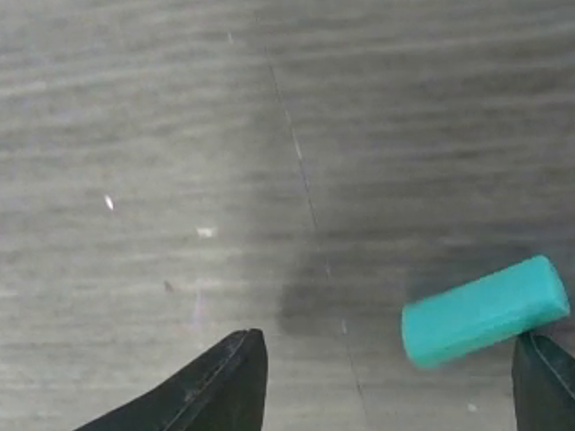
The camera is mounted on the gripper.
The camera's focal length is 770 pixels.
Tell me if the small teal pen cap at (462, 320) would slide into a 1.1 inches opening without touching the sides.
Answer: yep
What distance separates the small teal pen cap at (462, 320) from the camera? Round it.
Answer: I'd estimate 0.14 metres.
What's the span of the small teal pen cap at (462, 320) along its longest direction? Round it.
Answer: Around 0.03 metres, longest side.
